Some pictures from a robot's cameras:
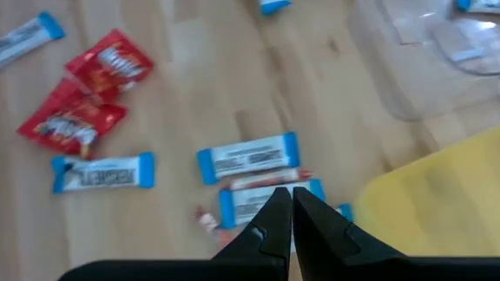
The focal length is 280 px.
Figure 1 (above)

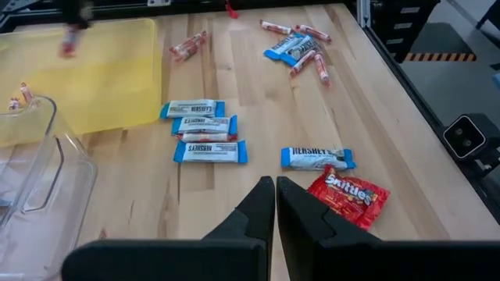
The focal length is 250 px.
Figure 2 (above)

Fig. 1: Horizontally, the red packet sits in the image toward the left.
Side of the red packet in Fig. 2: right.
